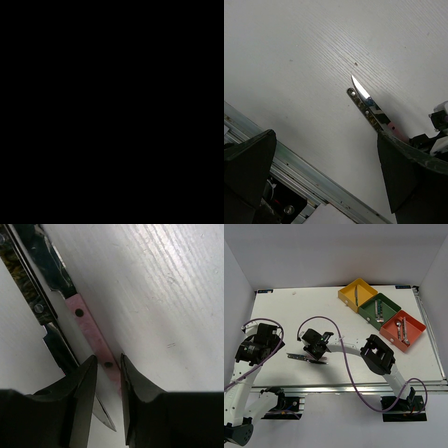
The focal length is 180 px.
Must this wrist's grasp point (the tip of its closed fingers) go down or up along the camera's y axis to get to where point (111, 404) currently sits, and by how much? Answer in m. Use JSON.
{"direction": "down", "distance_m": 0.043}

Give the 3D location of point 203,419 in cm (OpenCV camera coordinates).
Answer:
(1.6, 1.4, 3.1)

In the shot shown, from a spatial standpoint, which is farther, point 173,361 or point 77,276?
point 173,361

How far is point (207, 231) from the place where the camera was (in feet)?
0.360

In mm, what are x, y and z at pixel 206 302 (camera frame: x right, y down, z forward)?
(66, -23, 127)

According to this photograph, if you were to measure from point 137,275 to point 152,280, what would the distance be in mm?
11

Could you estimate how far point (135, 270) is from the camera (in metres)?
0.120

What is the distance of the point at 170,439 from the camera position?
1.20 inches

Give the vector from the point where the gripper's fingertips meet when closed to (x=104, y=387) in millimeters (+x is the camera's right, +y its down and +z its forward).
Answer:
(-3, 26, 8)

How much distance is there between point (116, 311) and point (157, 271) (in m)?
0.038

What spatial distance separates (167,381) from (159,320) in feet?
0.182

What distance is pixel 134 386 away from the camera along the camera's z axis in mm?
82

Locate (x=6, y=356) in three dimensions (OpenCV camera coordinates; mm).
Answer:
(-86, 17, 149)

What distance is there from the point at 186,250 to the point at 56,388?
0.110 metres

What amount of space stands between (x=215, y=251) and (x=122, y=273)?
2.36 inches

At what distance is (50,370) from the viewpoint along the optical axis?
0.501ft

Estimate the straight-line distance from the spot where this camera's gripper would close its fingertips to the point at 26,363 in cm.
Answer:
6.7

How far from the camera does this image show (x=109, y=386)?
157mm

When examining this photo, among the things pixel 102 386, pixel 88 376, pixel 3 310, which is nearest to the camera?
pixel 88 376

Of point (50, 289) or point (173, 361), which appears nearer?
point (50, 289)

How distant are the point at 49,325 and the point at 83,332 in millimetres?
25

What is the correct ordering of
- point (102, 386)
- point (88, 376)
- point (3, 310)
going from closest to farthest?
point (88, 376) → point (3, 310) → point (102, 386)

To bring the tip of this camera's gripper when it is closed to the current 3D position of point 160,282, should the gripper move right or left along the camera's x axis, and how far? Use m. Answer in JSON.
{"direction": "right", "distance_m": 0.035}

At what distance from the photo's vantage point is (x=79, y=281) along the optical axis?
0.124 metres

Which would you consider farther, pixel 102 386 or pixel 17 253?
pixel 102 386

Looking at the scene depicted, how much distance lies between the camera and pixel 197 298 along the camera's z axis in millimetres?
126

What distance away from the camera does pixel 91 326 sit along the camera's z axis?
13.4cm
